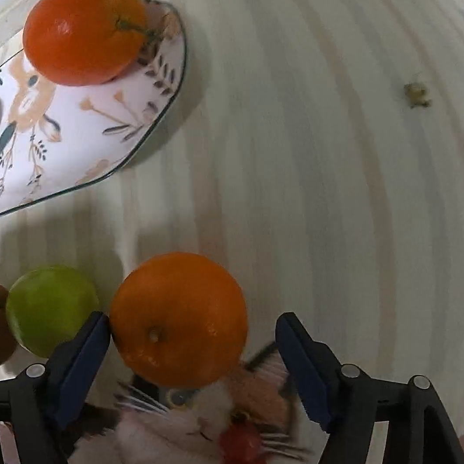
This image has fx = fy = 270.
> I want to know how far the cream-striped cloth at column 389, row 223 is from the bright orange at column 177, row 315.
My estimate is 4.8 inches.
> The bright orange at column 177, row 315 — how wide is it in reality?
Around 2.2 inches across.
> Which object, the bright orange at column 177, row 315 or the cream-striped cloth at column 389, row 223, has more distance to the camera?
The cream-striped cloth is the farther one.
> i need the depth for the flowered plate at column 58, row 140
It's 6.5 inches away.
